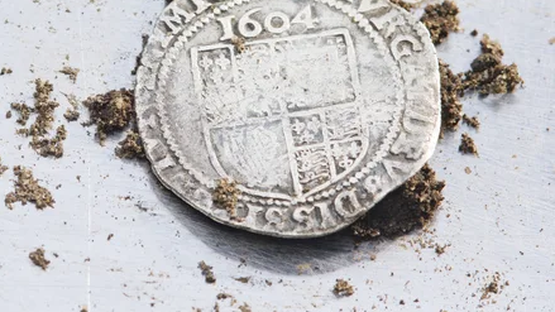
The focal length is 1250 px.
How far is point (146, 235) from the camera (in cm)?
10.7
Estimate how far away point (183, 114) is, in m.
0.108
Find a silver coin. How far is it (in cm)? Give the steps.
Position in the image: (286, 97)
Opposite edges: (137, 95), (438, 97)
Apparent size = sqrt((438 - 137)**2 + (97 - 95)**2) = 301 px
Real size ~ 2.6 cm
Depth = focal length * real size / apparent size = 1250 * 2.6 / 301 = 10.8 cm
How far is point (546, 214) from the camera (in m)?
0.109
